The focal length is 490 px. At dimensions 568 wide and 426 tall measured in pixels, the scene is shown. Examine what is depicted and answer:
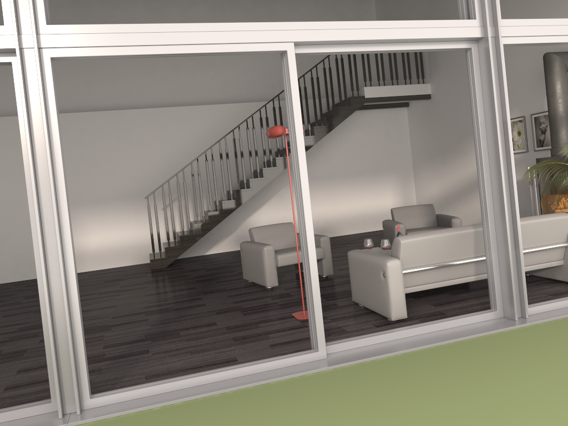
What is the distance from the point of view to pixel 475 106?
3.89 meters

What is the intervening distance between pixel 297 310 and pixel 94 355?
188cm

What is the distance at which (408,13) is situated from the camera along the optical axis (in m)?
10.7

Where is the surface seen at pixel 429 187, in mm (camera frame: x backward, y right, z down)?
(-10639, 3140, -147)

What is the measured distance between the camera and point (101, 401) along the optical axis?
9.90 ft

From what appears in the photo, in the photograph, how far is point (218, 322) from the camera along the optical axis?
4.73 meters

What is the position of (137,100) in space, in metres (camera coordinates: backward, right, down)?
(-10.52, -3.14, -2.01)

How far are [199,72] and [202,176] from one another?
8.32ft

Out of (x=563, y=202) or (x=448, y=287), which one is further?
(x=563, y=202)

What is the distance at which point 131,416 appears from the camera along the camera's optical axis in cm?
288

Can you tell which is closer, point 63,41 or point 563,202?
point 63,41

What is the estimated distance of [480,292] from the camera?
15.8 ft

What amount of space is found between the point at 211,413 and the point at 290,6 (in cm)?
1034

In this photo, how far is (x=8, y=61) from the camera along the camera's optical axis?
2960 mm

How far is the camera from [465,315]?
12.7 ft

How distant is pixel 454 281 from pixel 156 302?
11.3ft

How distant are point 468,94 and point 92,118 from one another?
7.05 meters

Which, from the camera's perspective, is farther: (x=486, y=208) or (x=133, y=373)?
(x=486, y=208)

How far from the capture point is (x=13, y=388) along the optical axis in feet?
11.6

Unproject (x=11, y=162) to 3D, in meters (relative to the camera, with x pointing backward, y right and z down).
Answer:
(-8.95, -4.95, -0.57)

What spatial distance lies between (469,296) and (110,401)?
10.9 feet

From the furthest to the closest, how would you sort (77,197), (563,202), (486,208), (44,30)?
(77,197), (563,202), (486,208), (44,30)

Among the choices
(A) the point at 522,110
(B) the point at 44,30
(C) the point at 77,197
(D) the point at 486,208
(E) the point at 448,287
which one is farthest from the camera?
(C) the point at 77,197
